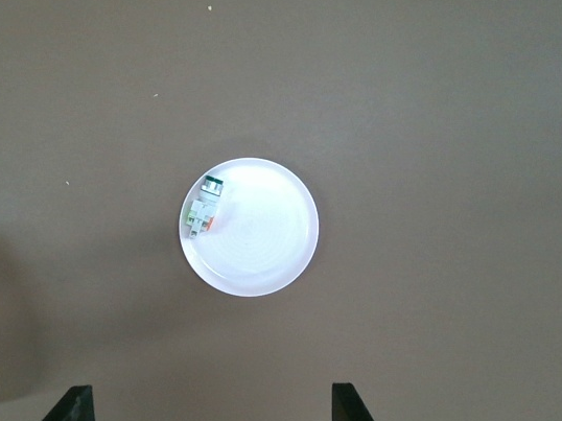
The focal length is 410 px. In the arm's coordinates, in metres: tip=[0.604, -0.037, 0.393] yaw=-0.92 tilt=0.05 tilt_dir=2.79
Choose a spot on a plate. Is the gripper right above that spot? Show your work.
Plate: pixel (259, 246)
Going straight down, the gripper lands at: (241, 247)
Gap right in the picture ≈ 0.025 m
Gap up in the picture ≈ 0.002 m
Picture right, in the arm's axes = (cos(yaw), sin(yaw)) = (cos(-0.92), sin(-0.92)) = (0.606, -0.796)
Picture up, in the arm's axes = (-sin(yaw), cos(yaw)) = (0.796, 0.606)
Move = gap right × picture right + gap up × picture up = 0.025 × (0.606, -0.796) + 0.002 × (0.796, 0.606) = (0.017, -0.019) m
New position = tip + move = (0.604, -0.037) + (0.017, -0.019) = (0.621, -0.056) m
Distance to move = √(0.017² + (-0.019)²) = 0.025 m
Lined up (within 0.02 m)? 0.025 ≥ 0.02, so no
